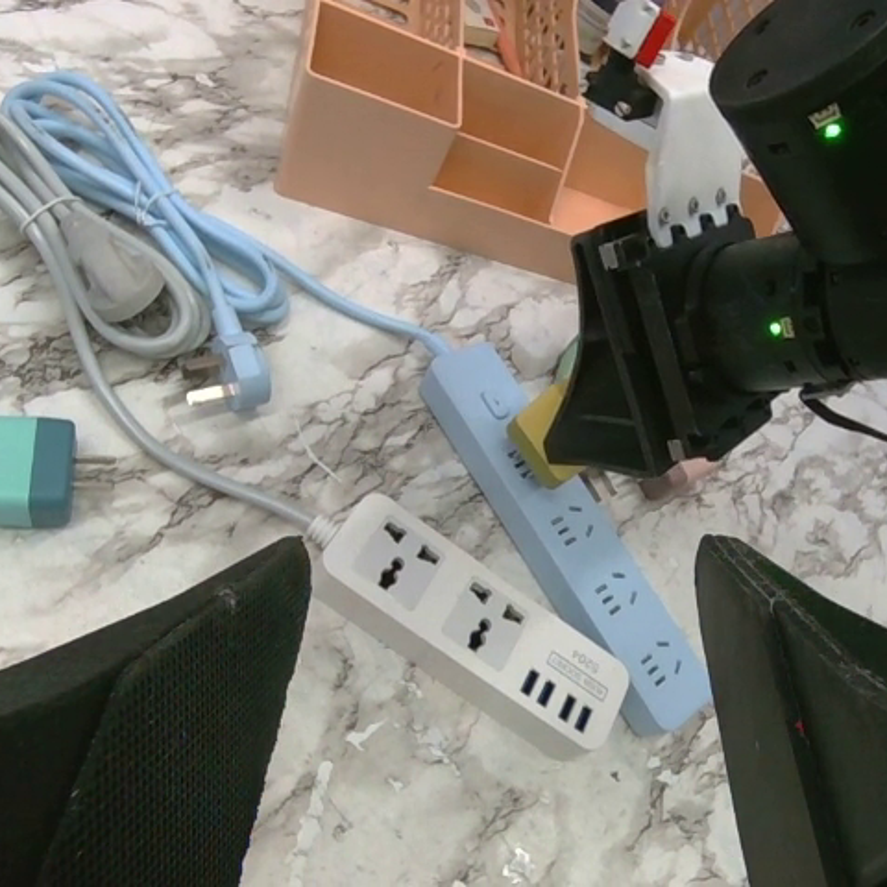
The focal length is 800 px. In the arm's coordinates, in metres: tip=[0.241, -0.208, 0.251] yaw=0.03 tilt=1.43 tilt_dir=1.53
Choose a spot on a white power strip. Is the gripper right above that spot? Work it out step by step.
White power strip: pixel (416, 592)
Going straight down, the gripper lands at: (266, 765)
Offset right in the image ≈ 0.049 m
Offset up in the image ≈ 0.074 m
Image right, in the arm's axes = (cos(yaw), sin(yaw)) = (cos(0.03), sin(0.03)) = (1.000, 0.030)
Image up, in the arm's axes = (-sin(yaw), cos(yaw)) = (-0.030, 1.000)
Move = offset right × image right + offset up × image up = 0.049 × (1.000, 0.030) + 0.074 × (-0.030, 1.000) = (0.047, 0.075) m
Goal = tip + move = (0.241, -0.208) + (0.047, 0.075) = (0.288, -0.133) m
Distance to move = √(0.047² + 0.075²) = 0.089 m
Lined up (within 0.02 m)? 0.089 ≥ 0.02, so no
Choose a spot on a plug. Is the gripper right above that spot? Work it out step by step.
Plug: pixel (2, 485)
Going straight down, the gripper lands at: (266, 765)
Offset right in the image ≈ -0.120 m
Offset up in the image ≈ 0.090 m
Image right, in the arm's axes = (cos(yaw), sin(yaw)) = (cos(0.03), sin(0.03)) = (1.000, 0.030)
Image up, in the arm's axes = (-sin(yaw), cos(yaw)) = (-0.030, 1.000)
Move = offset right × image right + offset up × image up = -0.120 × (1.000, 0.030) + 0.090 × (-0.030, 1.000) = (-0.123, 0.086) m
Goal = tip + move = (0.241, -0.208) + (-0.123, 0.086) = (0.118, -0.122) m
Distance to move = √((-0.123)² + 0.086²) = 0.150 m
Lined up (within 0.02 m)? 0.150 ≥ 0.02, so no
